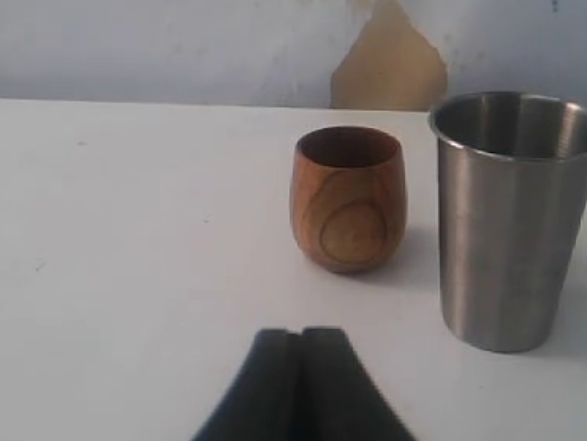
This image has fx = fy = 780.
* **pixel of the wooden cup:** (348, 198)
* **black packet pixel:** black packet not visible
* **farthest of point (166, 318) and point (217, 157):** point (217, 157)
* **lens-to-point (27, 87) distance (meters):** 0.81
